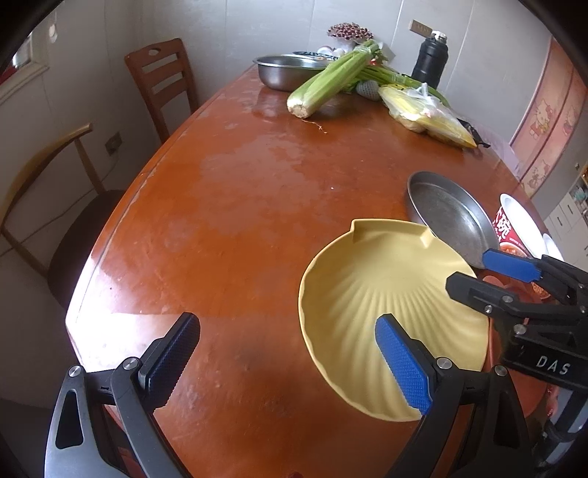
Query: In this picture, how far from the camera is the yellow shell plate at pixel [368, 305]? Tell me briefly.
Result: Along the camera's viewing axis, the yellow shell plate at pixel [368, 305] is 14.4cm out.
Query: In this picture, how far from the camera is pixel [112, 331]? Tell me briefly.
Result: Along the camera's viewing axis, pixel [112, 331] is 11.9cm out.
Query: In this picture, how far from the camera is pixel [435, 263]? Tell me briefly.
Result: Along the camera's viewing axis, pixel [435, 263] is 16.0cm out.
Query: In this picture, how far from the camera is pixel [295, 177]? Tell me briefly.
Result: Along the camera's viewing axis, pixel [295, 177] is 22.0cm out.
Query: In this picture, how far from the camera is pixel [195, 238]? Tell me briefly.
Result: Along the camera's viewing axis, pixel [195, 238] is 16.9cm out.
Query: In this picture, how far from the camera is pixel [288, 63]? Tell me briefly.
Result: Along the camera's viewing axis, pixel [288, 63] is 39.6cm out.
